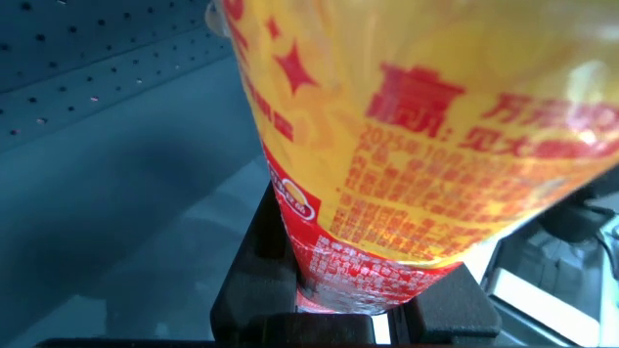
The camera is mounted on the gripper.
The surface at [132, 317] has a depth from the camera of 21.0 centimetres.
When the surface at [97, 236] and the surface at [554, 336] are compared by camera distance, the farther is the surface at [554, 336].
The surface at [195, 219] appears at a camera distance of 26.0 centimetres.
When the surface at [155, 287] and the surface at [161, 165] are compared by distance to the camera, the closer is the surface at [155, 287].
In this image, the depth of the surface at [55, 311] is roughly 19.8 centimetres.
The distance of the surface at [155, 287] from the surface at [161, 165] is about 10.7 centimetres.
Measured in 3D, the distance from the surface at [55, 311] to the surface at [132, 317] is 4.4 centimetres.
